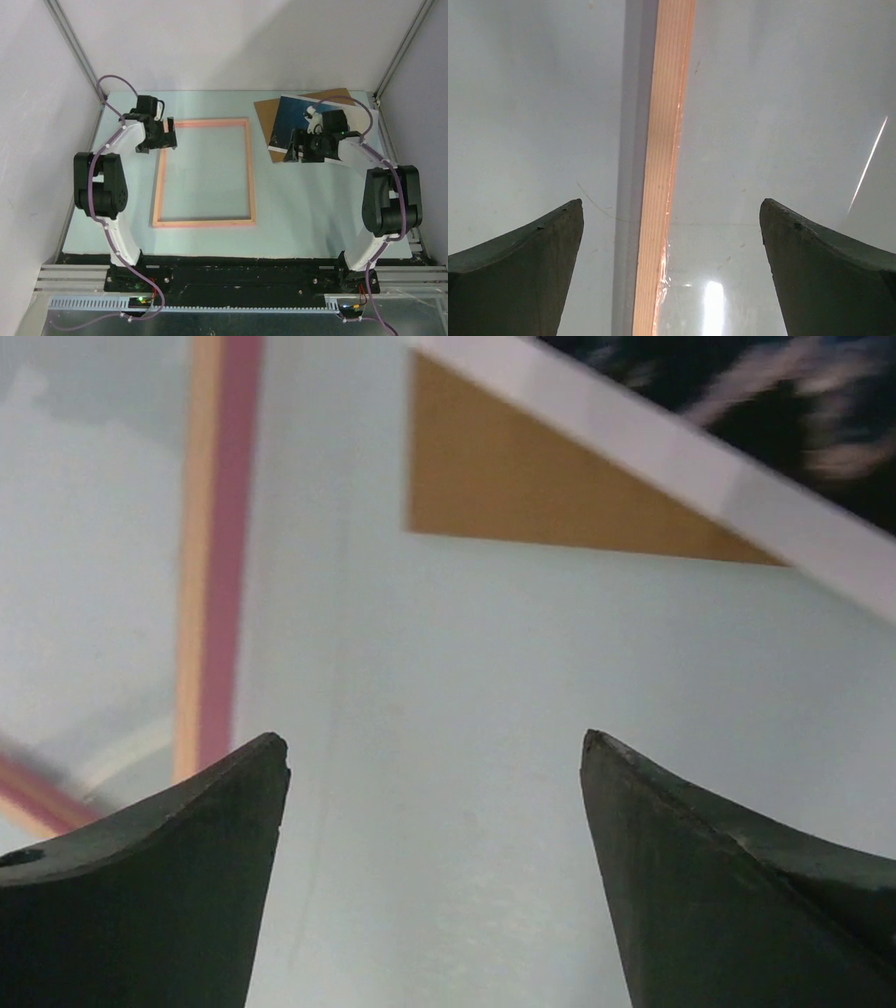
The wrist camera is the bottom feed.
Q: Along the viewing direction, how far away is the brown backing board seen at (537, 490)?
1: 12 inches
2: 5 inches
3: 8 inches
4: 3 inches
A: 3
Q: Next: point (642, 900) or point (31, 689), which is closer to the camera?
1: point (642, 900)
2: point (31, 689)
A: 1
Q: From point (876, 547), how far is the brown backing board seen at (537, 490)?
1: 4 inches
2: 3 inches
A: 1
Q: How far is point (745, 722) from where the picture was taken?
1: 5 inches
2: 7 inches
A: 2
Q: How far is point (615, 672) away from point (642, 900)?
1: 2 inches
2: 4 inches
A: 2
